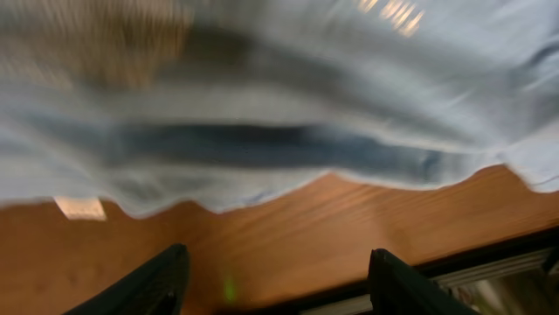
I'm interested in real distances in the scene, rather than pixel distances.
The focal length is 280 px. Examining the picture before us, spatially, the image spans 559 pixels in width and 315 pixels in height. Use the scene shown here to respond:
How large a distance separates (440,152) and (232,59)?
157 millimetres

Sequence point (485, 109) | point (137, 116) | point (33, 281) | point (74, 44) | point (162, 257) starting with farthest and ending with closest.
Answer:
point (33, 281) → point (485, 109) → point (137, 116) → point (74, 44) → point (162, 257)

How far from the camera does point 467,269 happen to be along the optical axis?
1.087 feet

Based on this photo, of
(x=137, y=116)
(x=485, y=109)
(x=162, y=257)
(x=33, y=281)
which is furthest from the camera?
(x=33, y=281)

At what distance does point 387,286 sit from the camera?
0.263 ft

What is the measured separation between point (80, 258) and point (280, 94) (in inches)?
8.85

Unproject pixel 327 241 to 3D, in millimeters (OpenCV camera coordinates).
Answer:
(45, 80, 272)

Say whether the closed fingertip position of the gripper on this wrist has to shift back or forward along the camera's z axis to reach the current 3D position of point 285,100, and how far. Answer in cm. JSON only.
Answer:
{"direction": "forward", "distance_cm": 5.7}

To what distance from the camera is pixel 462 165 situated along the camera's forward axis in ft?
0.700

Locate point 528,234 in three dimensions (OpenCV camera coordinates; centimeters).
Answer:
(28.2, 8.6, 31.8)

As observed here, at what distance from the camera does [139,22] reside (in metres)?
0.116

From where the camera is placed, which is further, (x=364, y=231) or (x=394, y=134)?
(x=364, y=231)

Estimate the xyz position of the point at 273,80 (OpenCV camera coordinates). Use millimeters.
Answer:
(-3, -39, 143)

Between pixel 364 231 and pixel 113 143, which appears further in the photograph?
pixel 364 231

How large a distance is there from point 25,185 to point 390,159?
0.235m

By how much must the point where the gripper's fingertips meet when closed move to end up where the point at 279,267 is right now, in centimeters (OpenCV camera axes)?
(0.0, 8.1, 20.3)

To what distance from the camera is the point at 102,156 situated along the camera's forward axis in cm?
16.3

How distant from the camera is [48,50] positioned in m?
0.119

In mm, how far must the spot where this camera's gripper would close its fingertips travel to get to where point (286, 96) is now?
87

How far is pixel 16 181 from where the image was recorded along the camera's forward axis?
0.554 feet

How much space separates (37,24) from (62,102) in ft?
0.123

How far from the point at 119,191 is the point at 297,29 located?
0.494 feet

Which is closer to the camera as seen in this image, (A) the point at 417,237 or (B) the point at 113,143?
(B) the point at 113,143

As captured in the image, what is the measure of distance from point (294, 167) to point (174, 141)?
0.254 ft

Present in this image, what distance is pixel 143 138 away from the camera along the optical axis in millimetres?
158

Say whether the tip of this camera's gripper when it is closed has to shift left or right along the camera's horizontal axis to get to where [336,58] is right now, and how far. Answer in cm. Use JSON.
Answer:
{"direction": "right", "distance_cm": 2.9}

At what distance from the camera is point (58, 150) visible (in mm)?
156
